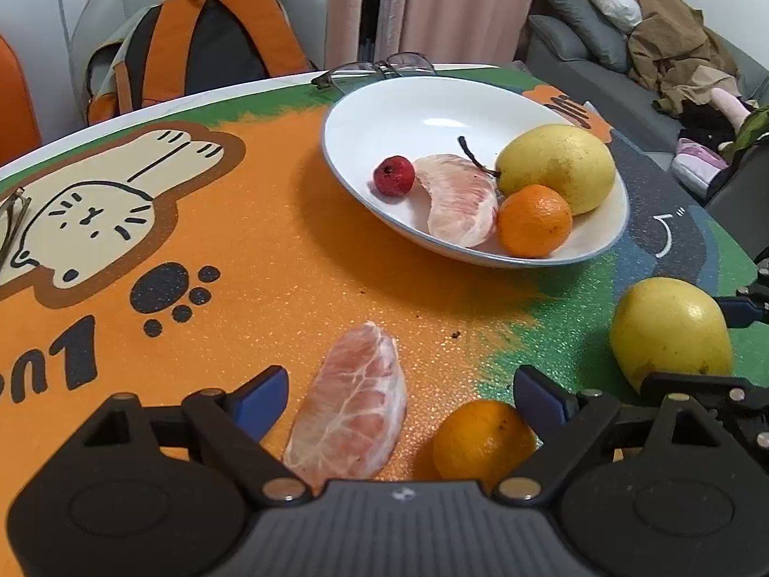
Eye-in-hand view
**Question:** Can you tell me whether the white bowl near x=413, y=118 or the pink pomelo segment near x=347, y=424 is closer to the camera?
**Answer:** the pink pomelo segment

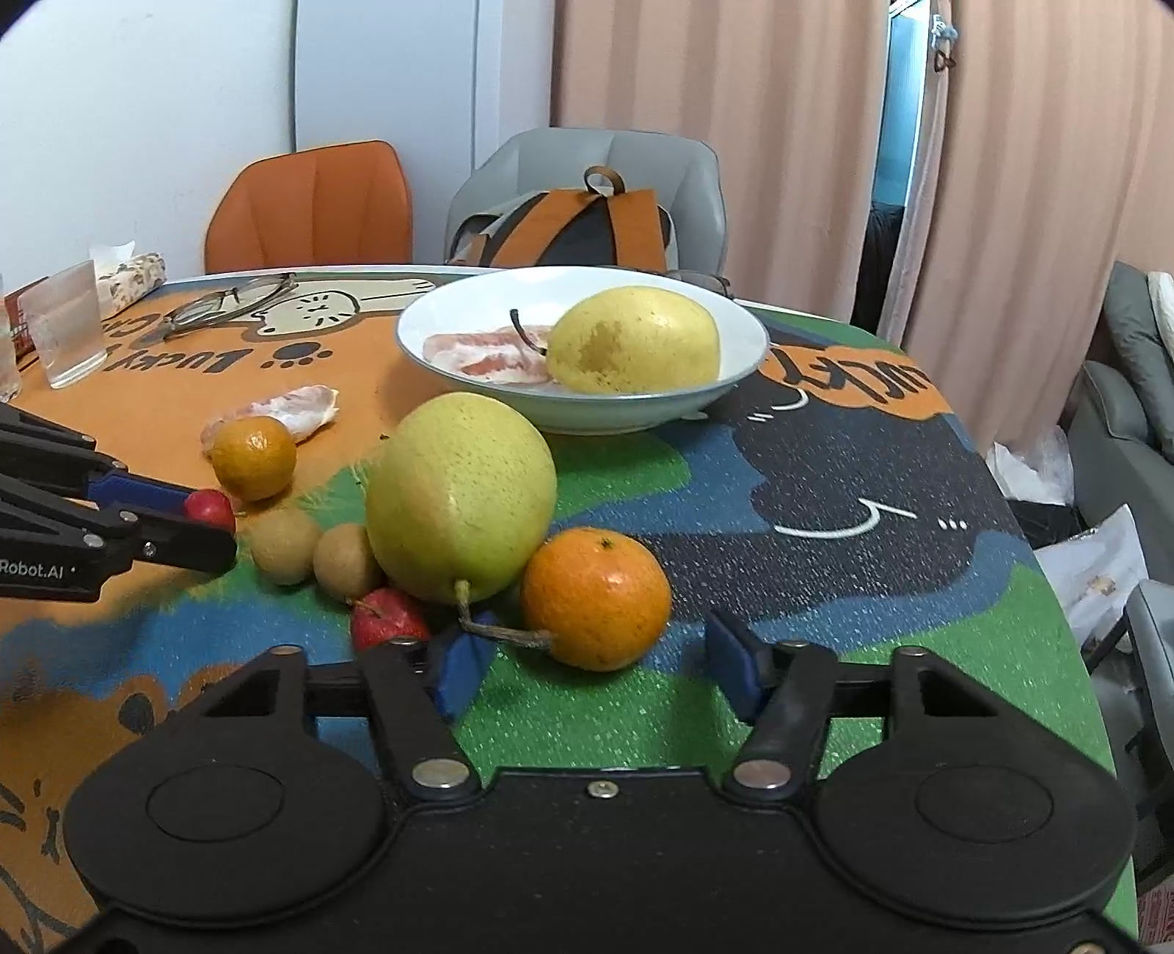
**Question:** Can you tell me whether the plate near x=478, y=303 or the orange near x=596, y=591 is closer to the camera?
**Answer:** the orange

